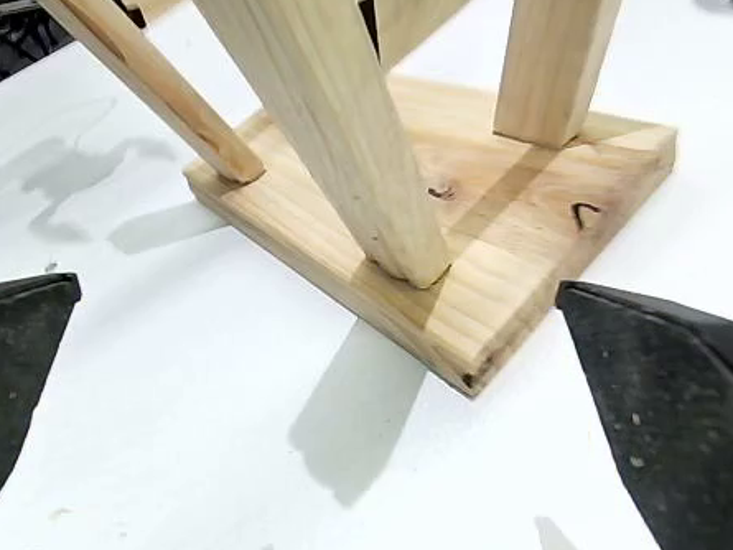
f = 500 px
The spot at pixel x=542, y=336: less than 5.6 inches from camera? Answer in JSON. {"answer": false}
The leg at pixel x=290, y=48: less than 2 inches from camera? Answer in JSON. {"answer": false}
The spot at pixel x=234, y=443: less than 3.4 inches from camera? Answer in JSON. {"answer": false}
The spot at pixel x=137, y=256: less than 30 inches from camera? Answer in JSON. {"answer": true}
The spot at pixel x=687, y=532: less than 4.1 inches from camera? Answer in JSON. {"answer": true}
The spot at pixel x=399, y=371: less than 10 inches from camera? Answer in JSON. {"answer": true}
